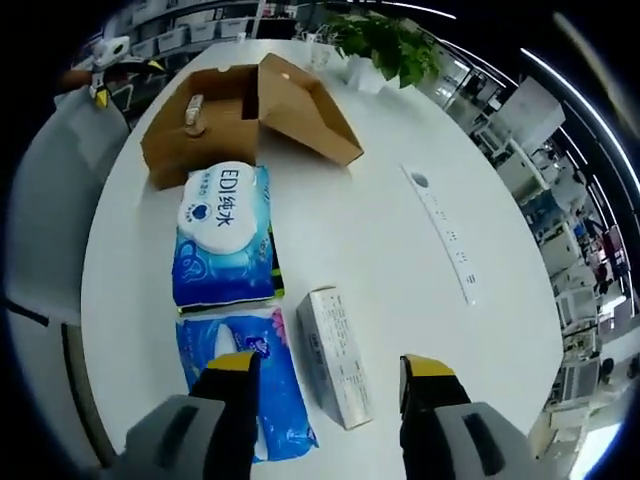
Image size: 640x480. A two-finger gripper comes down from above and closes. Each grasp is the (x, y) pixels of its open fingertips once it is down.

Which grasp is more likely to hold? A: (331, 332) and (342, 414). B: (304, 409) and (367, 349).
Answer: B

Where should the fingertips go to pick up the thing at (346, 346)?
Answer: [[283, 342], [372, 361]]

